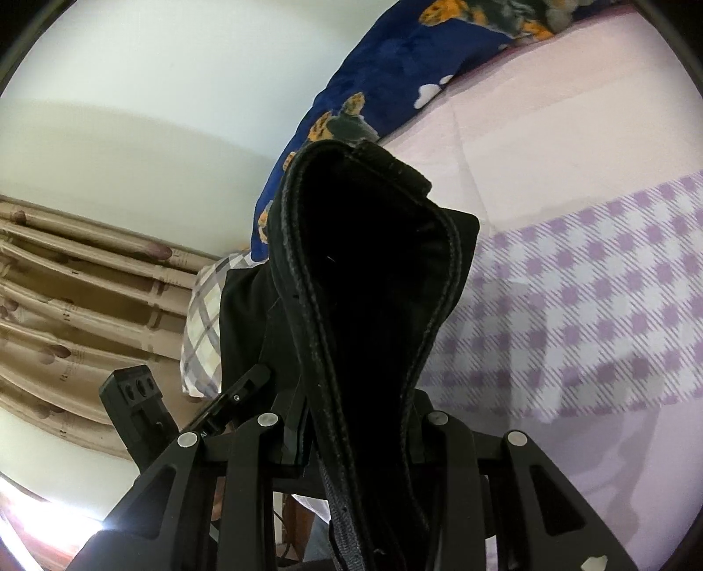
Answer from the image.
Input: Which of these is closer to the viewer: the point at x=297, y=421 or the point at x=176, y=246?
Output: the point at x=297, y=421
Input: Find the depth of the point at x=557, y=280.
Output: 0.144 metres
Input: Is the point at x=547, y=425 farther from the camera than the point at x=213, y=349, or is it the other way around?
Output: the point at x=213, y=349
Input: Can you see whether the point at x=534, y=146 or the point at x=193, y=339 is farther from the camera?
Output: the point at x=193, y=339
